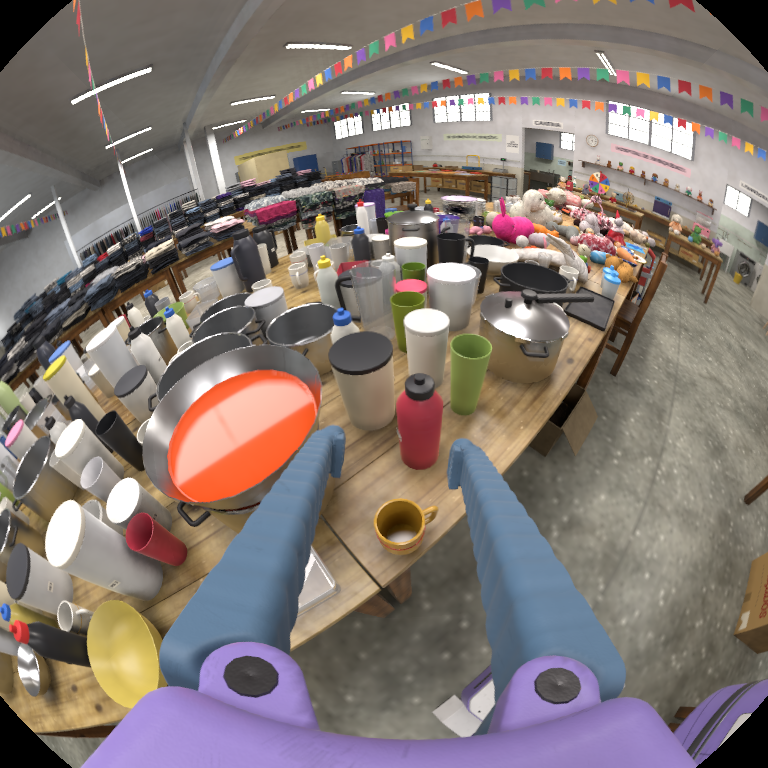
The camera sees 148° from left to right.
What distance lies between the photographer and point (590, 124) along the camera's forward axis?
3.603m

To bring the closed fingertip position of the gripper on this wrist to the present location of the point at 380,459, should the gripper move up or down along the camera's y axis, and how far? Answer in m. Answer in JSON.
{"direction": "down", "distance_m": 0.079}

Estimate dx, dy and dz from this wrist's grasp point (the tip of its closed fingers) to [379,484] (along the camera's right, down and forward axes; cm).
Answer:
(-2.1, 11.9, 25.3)

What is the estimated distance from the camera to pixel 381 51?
3093mm

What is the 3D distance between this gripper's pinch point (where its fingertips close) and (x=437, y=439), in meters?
0.236

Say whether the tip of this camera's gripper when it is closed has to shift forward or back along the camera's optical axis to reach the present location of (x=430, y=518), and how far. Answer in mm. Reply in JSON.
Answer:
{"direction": "forward", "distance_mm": 161}

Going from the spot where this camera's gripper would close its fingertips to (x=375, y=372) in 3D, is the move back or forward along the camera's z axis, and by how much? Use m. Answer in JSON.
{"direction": "forward", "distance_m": 0.235}

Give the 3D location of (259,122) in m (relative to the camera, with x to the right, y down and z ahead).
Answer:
(-4.807, -10.096, 7.637)

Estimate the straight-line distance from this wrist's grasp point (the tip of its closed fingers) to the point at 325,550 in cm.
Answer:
29.5

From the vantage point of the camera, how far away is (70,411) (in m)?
0.498

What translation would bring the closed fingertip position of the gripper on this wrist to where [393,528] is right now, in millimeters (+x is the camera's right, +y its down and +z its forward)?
(4, 178, 183)

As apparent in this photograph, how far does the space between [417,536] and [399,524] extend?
0.106 meters

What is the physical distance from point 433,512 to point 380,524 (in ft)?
0.284

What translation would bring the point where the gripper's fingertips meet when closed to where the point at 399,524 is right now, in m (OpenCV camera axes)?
(0.014, 0.172, 0.187)

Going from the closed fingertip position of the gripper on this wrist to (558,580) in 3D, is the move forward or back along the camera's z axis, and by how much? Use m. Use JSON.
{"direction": "back", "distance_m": 0.228}

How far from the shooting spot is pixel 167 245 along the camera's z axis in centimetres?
208.7

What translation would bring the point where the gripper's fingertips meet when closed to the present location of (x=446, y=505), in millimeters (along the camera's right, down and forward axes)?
(100, 147, 208)

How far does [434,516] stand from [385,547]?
0.094 meters

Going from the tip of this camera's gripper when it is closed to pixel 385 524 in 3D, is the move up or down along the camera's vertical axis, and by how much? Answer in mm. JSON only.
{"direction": "down", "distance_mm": 164}

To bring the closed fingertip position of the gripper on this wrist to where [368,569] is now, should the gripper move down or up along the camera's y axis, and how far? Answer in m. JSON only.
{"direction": "down", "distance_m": 0.235}
